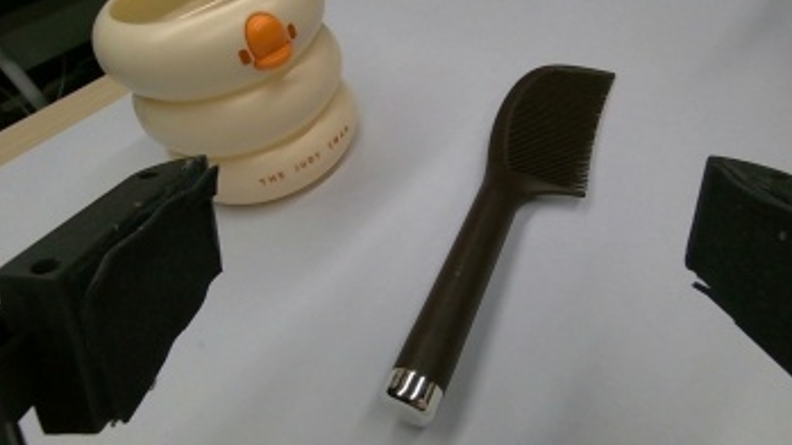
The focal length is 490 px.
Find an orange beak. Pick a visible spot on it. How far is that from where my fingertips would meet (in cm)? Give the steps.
Where the fingertips would meet: pixel (461, 181), depth ≈ 11.2 cm
Orange beak: pixel (266, 37), depth ≈ 19.2 cm
Ahead = object depth − fingertip depth = 19.2 − 11.2 = 8.0 cm
Right of the fingertips ≈ -6.9 cm
Down from the fingertips ≈ -5.5 cm
Distance = √(ahead² + right² + down²) = √(8.0² + (-6.9)² + (-5.5)²) = 11.9 cm
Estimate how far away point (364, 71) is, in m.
0.325
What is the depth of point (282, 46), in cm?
19.8
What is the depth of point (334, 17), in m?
0.390
